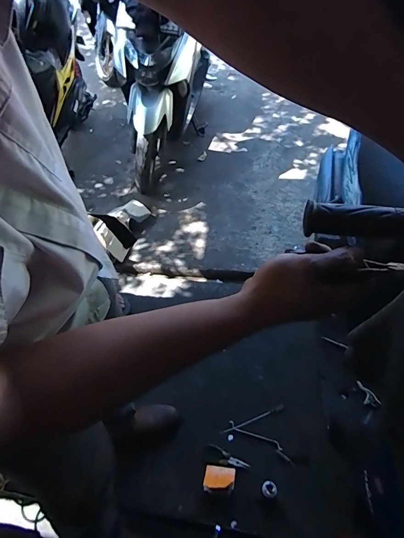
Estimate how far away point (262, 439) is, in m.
1.118
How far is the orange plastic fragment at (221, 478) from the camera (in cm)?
104.1
